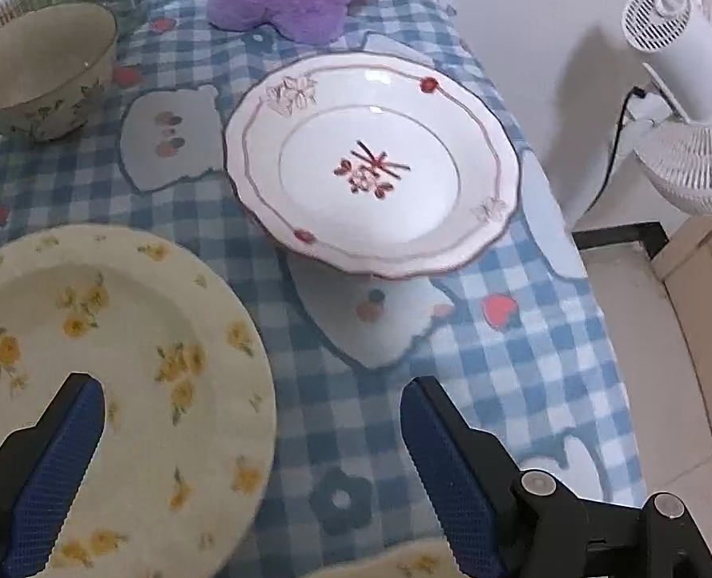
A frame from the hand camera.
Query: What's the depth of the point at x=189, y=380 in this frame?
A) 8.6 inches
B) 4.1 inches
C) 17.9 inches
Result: A)
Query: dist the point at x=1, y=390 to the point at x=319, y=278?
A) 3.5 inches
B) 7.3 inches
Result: B)
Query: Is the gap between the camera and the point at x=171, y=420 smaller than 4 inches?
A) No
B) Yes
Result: A)
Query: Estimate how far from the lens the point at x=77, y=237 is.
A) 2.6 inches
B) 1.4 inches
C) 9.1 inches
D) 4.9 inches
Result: C)
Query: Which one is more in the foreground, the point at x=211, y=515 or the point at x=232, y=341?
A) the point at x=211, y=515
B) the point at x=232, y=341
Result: A)
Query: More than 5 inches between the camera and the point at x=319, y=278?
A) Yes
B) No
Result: A)
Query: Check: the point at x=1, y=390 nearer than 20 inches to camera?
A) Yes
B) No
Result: A)
